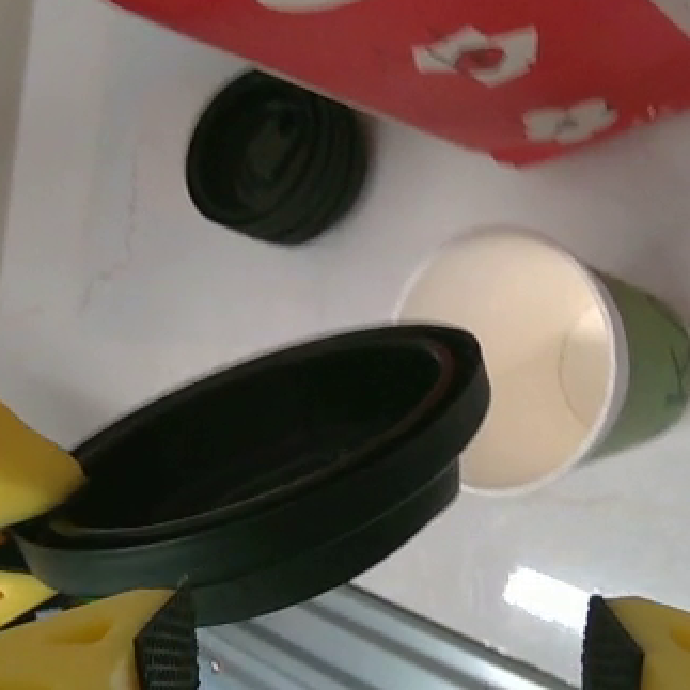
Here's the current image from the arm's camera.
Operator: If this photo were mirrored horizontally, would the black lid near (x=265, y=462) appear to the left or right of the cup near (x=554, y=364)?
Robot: Right.
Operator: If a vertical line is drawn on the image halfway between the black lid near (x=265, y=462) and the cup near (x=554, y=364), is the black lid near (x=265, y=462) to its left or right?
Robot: Left.
